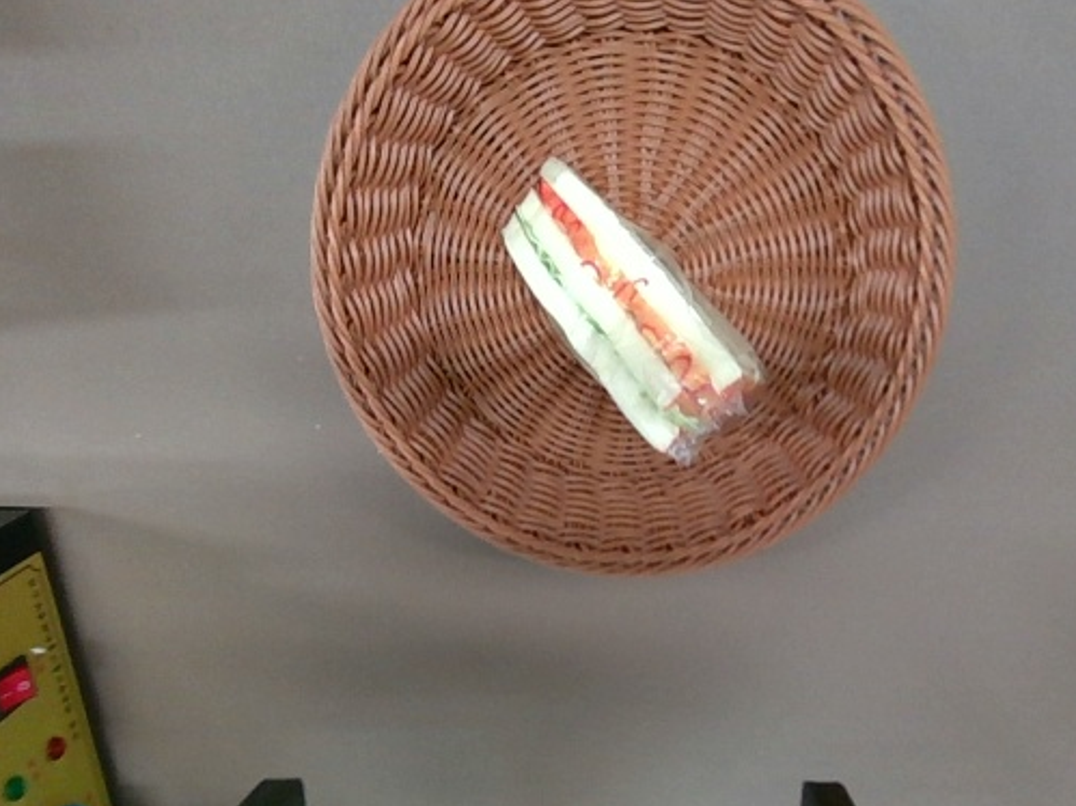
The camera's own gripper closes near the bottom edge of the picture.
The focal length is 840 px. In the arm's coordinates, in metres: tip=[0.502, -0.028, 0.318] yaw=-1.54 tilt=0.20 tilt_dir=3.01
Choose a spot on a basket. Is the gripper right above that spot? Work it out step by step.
Basket: pixel (753, 126)
Where the gripper would land: (613, 421)
Gap right in the picture ≈ 0.068 m
Gap up in the picture ≈ 0.143 m
Picture right, in the arm's axes = (cos(yaw), sin(yaw)) = (cos(-1.54), sin(-1.54)) = (0.031, -1.000)
Picture up, in the arm's axes = (-sin(yaw), cos(yaw)) = (1.000, 0.031)
Move = gap right * picture right + gap up * picture up = 0.068 * (0.031, -1.000) + 0.143 * (1.000, 0.031) = (0.145, -0.064) m
New position = tip + move = (0.502, -0.028) + (0.145, -0.064) = (0.647, -0.092) m
Distance to move = sqrt(0.145^2 + (-0.064)^2) = 0.158 m
Lined up (within 0.02 m)? 0.158 >= 0.02, so no
